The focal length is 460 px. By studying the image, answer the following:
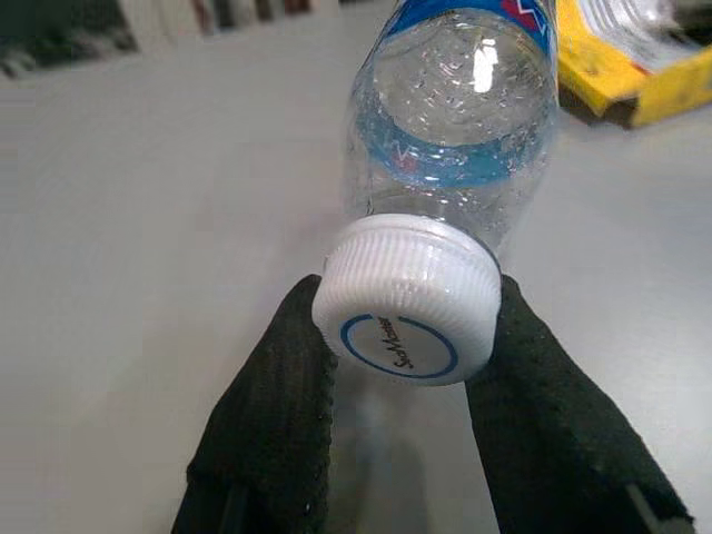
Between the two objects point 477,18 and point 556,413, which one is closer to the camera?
point 556,413

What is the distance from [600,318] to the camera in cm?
14.0

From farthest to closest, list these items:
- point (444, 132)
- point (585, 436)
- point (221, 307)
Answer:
point (221, 307) > point (444, 132) > point (585, 436)

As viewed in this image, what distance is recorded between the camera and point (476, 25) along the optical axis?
0.342 ft

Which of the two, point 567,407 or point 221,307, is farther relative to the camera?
point 221,307

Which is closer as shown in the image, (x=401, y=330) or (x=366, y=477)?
(x=401, y=330)

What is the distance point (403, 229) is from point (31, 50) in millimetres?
1092

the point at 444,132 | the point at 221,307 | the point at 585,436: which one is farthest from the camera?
the point at 221,307

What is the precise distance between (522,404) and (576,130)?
0.697ft

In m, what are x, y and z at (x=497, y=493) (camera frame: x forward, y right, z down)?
(0.070, 0.022, 0.035)

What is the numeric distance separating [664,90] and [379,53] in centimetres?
18.5

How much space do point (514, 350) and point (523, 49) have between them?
0.243 ft

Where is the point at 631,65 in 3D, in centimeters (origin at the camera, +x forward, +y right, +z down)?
(23.3, 14.3, -10.7)

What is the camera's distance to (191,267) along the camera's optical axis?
0.179 metres

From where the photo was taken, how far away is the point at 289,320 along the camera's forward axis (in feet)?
0.252

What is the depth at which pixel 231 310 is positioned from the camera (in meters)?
0.159

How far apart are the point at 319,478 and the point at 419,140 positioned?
0.070 m

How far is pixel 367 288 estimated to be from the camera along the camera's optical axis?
6.6cm

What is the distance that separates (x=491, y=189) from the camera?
0.319 feet

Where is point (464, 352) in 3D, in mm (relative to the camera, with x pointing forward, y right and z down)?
(70, 16, 13)

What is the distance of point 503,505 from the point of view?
0.069 m

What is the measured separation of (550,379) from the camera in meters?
0.064

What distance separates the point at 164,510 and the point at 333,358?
0.066m
